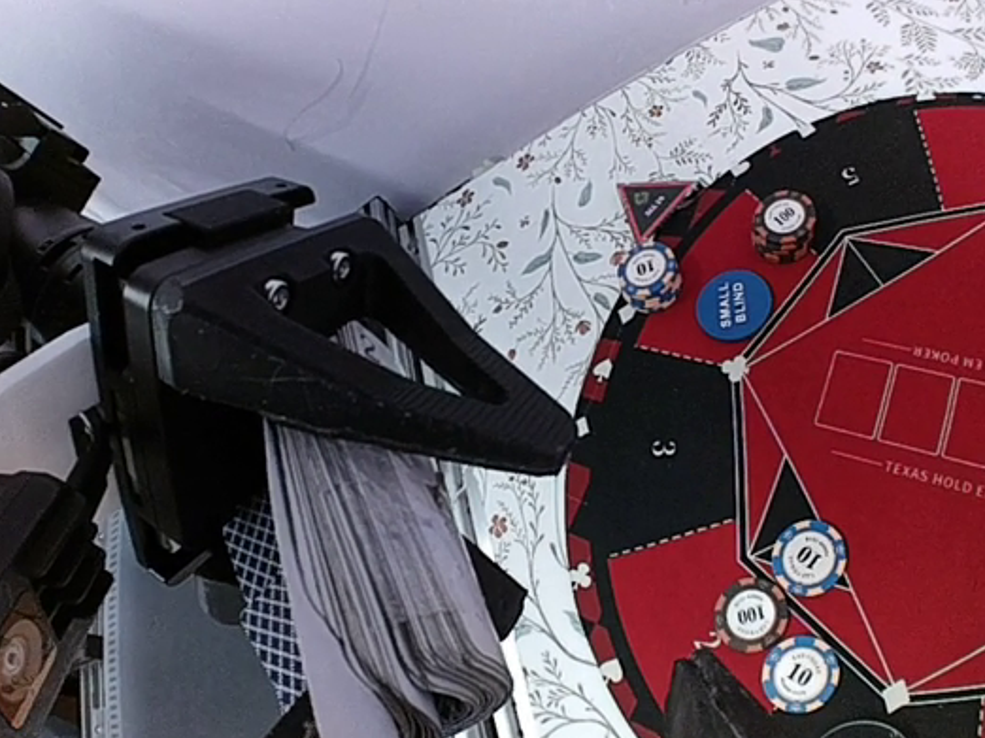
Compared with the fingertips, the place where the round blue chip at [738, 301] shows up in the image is higher.
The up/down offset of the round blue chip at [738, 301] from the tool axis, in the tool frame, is 0.04 m down.
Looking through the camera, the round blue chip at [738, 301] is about 0.38 m away.
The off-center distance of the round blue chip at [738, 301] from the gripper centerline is 0.14 m to the right.
